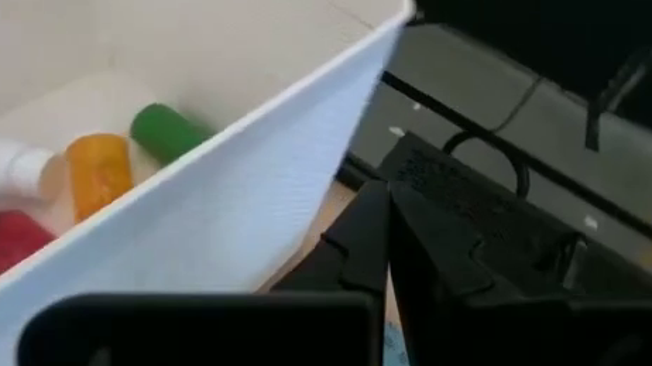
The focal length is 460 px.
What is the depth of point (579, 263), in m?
0.364
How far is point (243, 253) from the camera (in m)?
0.260
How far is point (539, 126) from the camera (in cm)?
198.2
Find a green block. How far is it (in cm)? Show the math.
Location: (168, 129)
Opposite edges: (147, 152), (183, 116)
Apparent span = √((183 - 147)² + (152 - 116)²) = 51 px
Real span ≈ 4.1 cm
Distance = focal length · real span / apparent span = 460 · 4.1 / 51 = 37.0 cm
